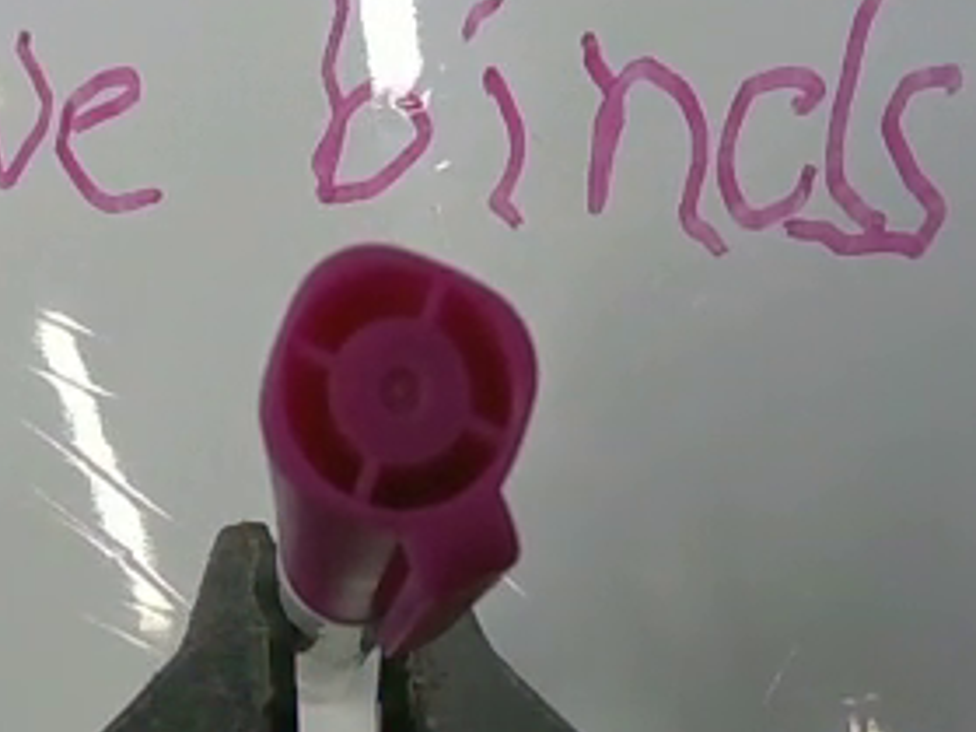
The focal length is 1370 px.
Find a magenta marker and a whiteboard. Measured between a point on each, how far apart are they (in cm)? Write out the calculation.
Magenta marker: at (397, 383), depth ≈ 6.3 cm
Whiteboard: at (956, 134), depth ≈ 16.7 cm
Gap in the image plane ≈ 7.8 cm
Depth gap = 16.7 - 6.3 = 10.4 cm
Straight-line distance = √(gap in the image plane² + depth gap²) = √(7.8² + 10.4²) = 13.0 cm
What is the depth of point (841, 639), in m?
0.18
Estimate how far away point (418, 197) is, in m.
0.20
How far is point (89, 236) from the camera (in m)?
0.22
